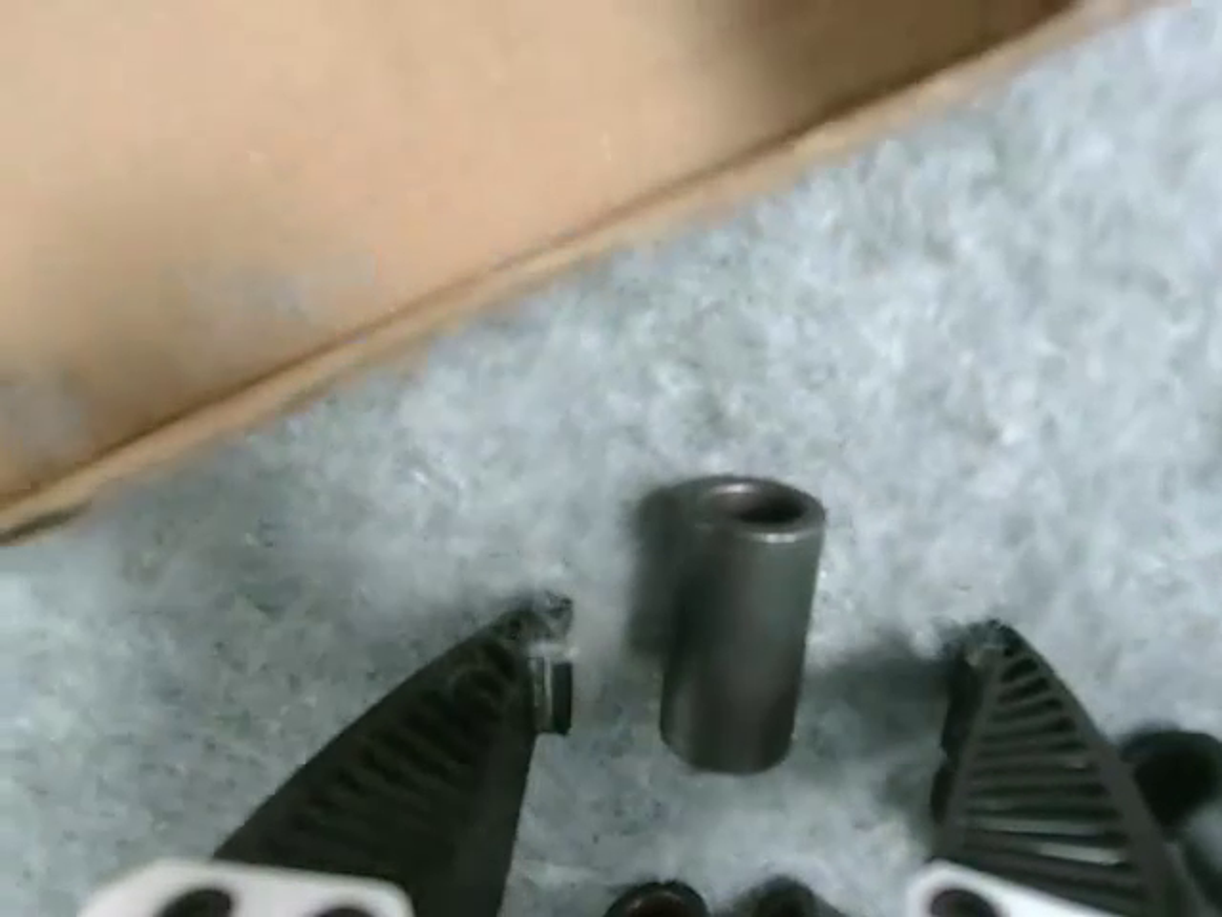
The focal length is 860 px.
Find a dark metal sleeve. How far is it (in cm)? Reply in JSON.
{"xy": [749, 545], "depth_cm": 9.7}
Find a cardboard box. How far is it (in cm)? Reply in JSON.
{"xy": [264, 191], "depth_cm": 10.0}
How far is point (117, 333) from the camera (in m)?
0.110
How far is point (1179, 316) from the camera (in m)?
0.094
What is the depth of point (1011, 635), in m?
0.110
